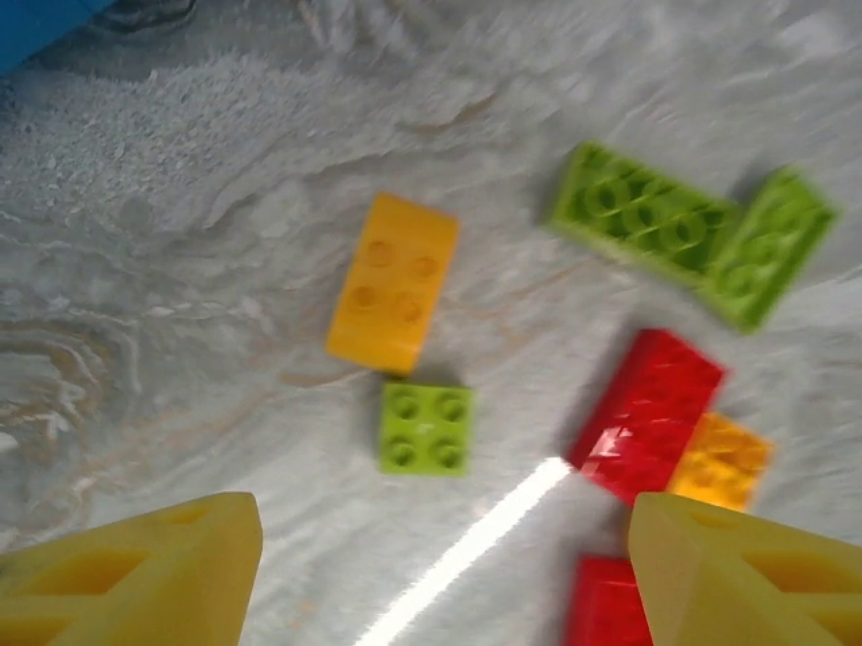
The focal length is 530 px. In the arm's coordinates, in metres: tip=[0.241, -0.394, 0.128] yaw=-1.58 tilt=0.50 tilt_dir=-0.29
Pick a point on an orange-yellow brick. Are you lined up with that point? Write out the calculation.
Orange-yellow brick: pixel (406, 249)
Spot straight below the gripper: (406, 434)
Offset right in the picture ≈ -0.001 m
Offset up in the picture ≈ 0.064 m
Picture right, in the arm's axes = (cos(yaw), sin(yaw)) = (cos(-1.58), sin(-1.58)) = (-0.009, -1.000)
Picture up, in the arm's axes = (-sin(yaw), cos(yaw)) = (1.000, -0.009)
Move = offset right · picture right + offset up · picture up = -0.001 · (-0.009, -1.000) + 0.064 · (1.000, -0.009) = (0.064, 0.000) m
New position = tip + move = (0.241, -0.394) + (0.064, 0.000) = (0.305, -0.394) m
Length of the move = √(0.064² + 0.000²) = 0.064 m
Lined up (within 0.02 m)? 0.064 ≥ 0.02, so no
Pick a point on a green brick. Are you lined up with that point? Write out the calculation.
Green brick: pixel (426, 424)
Spot straight below the gripper: (406, 434)
Offset right in the picture ≈ 0.007 m
Offset up in the picture ≈ 0.003 m
Picture right, in the arm's axes = (cos(yaw), sin(yaw)) = (cos(-1.58), sin(-1.58)) = (-0.009, -1.000)
Picture up, in the arm's axes = (-sin(yaw), cos(yaw)) = (1.000, -0.009)
Move = offset right · picture right + offset up · picture up = 0.007 · (-0.009, -1.000) + 0.003 · (1.000, -0.009) = (0.003, -0.007) m
New position = tip + move = (0.241, -0.394) + (0.003, -0.007) = (0.244, -0.401) m
Length of the move = √(0.003² + (-0.007)²) = 0.008 m
Lined up (within 0.02 m)? 0.008 < 0.02, so yes
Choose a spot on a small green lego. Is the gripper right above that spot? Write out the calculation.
Small green lego: pixel (621, 207)
Spot straight below the gripper: (406, 434)
Offset right in the picture ≈ 0.077 m
Offset up in the picture ≈ 0.080 m
Picture right, in the arm's axes = (cos(yaw), sin(yaw)) = (cos(-1.58), sin(-1.58)) = (-0.009, -1.000)
Picture up, in the arm's axes = (-sin(yaw), cos(yaw)) = (1.000, -0.009)
Move = offset right · picture right + offset up · picture up = 0.077 · (-0.009, -1.000) + 0.080 · (1.000, -0.009) = (0.079, -0.078) m
New position = tip + move = (0.241, -0.394) + (0.079, -0.078) = (0.320, -0.472) m
Length of the move = √(0.079² + (-0.078)²) = 0.111 m
Lined up (within 0.02 m)? 0.111 ≥ 0.02, so no
